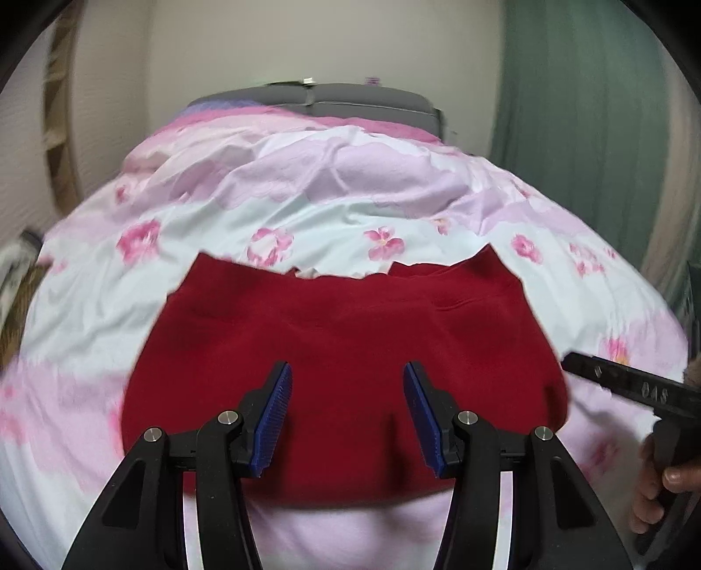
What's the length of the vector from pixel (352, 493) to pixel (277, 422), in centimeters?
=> 7.3 centimeters.
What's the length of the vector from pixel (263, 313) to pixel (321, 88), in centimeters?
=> 194.2 centimeters.
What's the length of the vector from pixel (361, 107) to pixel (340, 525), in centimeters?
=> 194.6 centimeters.
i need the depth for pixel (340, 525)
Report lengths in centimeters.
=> 12.1 centimeters.
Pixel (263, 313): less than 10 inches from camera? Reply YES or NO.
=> YES.
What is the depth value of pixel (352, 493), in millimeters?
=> 120 millimeters.
